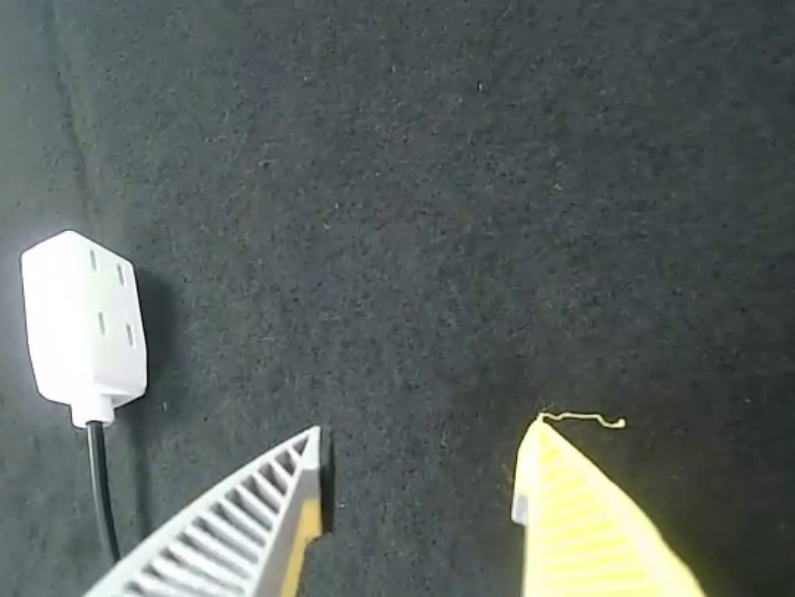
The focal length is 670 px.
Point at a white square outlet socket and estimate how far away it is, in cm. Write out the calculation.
Location: (85, 322)
Edge pixels: (69, 232), (99, 422)
Apparent span = √((99 − 69)² + (422 − 232)²) = 192 px
Real span ≈ 5.8 cm
Depth = focal length × real span ÷ apparent span = 670 × 5.8 ÷ 192 = 20.2 cm
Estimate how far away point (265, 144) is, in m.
0.224
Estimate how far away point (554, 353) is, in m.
0.165
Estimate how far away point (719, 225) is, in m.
0.160
